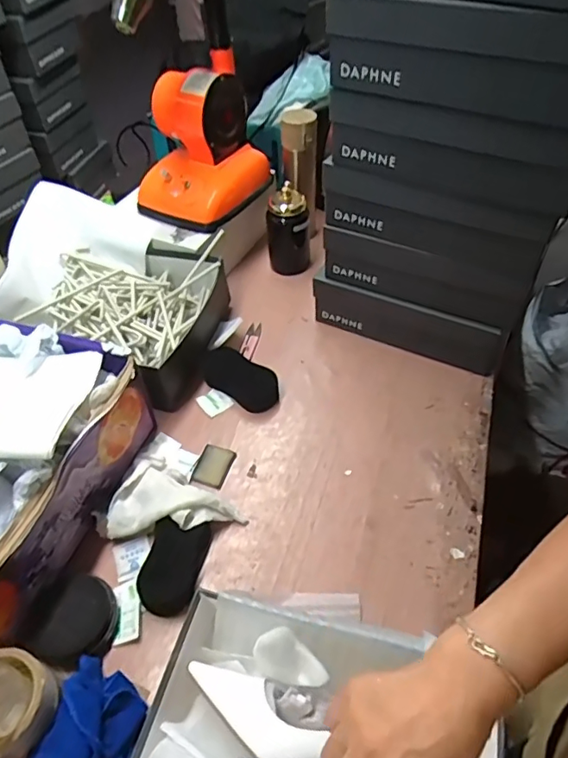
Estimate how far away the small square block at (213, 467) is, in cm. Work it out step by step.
Endpoints: (222, 447), (203, 485)
Real span ≈ 5.9 cm
Apparent span = sqrt((222 - 203)^2 + (485 - 447)^2) = 42 px
Focal length ≈ 530 px
Distance = focal length * real span / apparent span = 530 * 5.9 / 42 = 74.5 cm
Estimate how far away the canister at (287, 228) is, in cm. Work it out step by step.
Endpoints: (285, 180), (291, 276)
Real span ≈ 17.3 cm
Apparent span = sqrt((291 - 285)^2 + (276 - 180)^2) = 96 px
Distance = focal length * real span / apparent span = 530 * 17.3 / 96 = 95.5 cm
